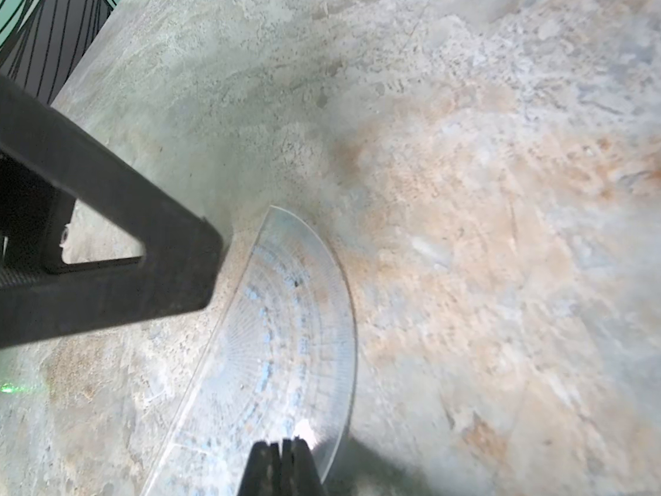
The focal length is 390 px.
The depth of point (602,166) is 0.092 metres.
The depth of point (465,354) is 0.093 metres.
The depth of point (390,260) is 0.110 metres.
